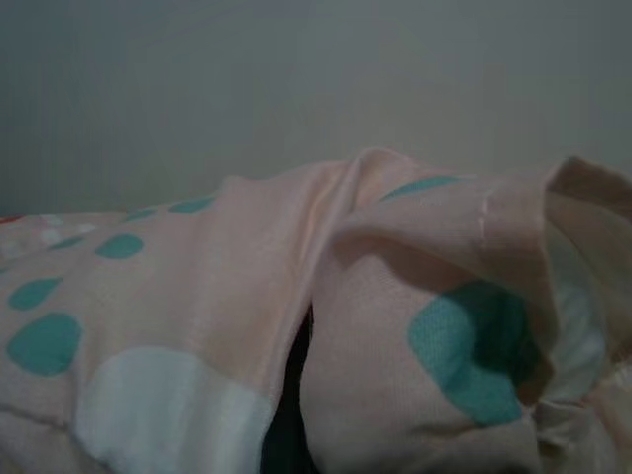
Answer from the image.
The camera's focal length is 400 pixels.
Can you tell if the pink cloth at x=395, y=326 is more than 3 centimeters away from the camera?
Yes.
For this image, determine the depth of the point at x=271, y=269. Measure in cm.
9.2 centimeters.
Range to the point at x=133, y=373? Measure in cm.
7.4 centimeters.
Which one is closer to the lens, the point at x=267, y=205 or the point at x=254, y=434, in this image?
The point at x=254, y=434.
Tell me the distance between the pink cloth at x=395, y=326 and the point at x=44, y=381. Measure in cm.
6.8 centimeters.
Is the separation between the point at x=163, y=349 and the camera under 6 centimeters?
No.
